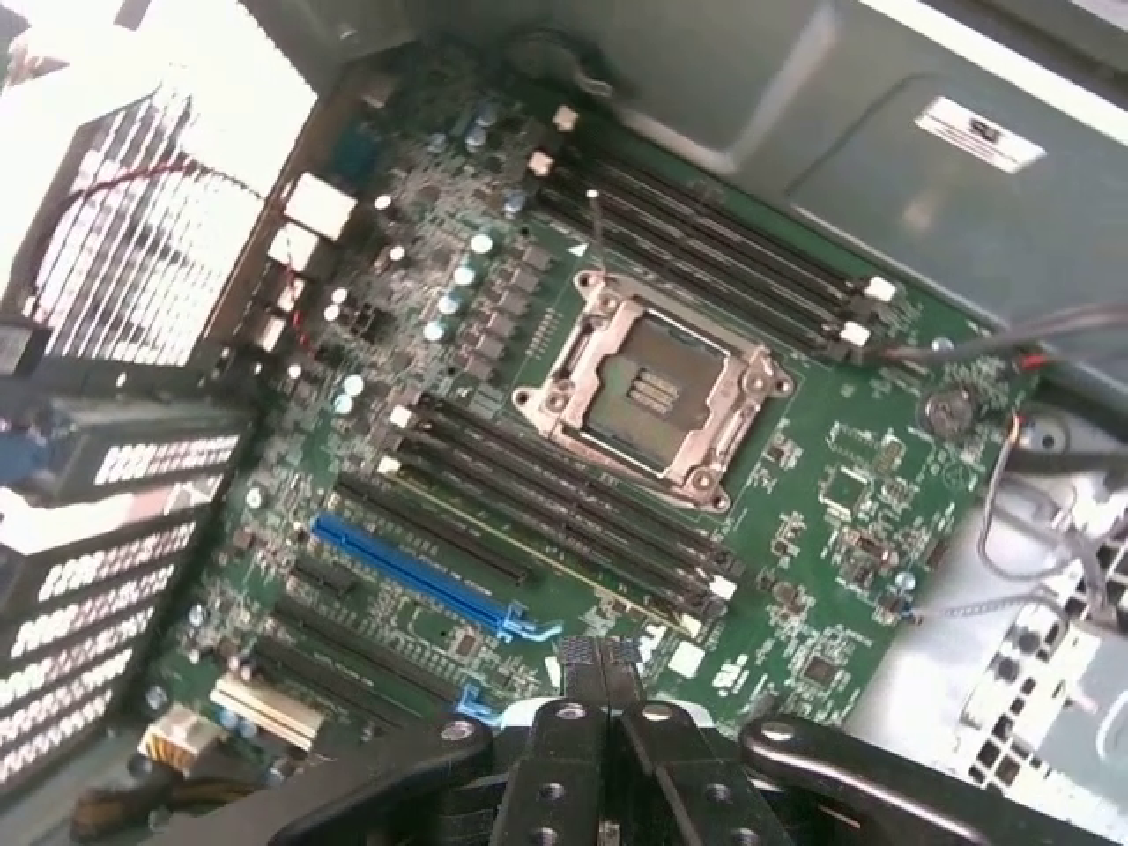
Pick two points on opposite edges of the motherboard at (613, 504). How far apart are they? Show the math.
Real span: about 29.1 cm
Endpoints: (274, 368), (902, 620)
Span in the image = sqrt((902 - 274)^2 + (620 - 368)^2) = 677 px
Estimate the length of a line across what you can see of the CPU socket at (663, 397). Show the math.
Real span: about 8.4 cm
Endpoints: (564, 347), (743, 438)
Span in the image = sqrt((743 - 564)^2 + (438 - 347)^2) = 201 px
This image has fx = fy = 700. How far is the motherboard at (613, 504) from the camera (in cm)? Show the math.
Depth = focal length * real span / span in the image = 700 * 29.1 / 677 = 30.1 cm
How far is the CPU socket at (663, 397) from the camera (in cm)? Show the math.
Depth = focal length * real span / span in the image = 700 * 8.4 / 201 = 29.3 cm
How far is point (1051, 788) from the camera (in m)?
0.271
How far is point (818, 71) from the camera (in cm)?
19.5
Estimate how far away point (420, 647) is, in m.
0.303
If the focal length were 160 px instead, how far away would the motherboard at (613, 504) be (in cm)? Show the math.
Depth = focal length * real span / span in the image = 160 * 29.1 / 677 = 6.9 cm
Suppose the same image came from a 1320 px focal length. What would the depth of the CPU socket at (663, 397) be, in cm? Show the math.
Depth = focal length * real span / span in the image = 1320 * 8.4 / 201 = 55.2 cm
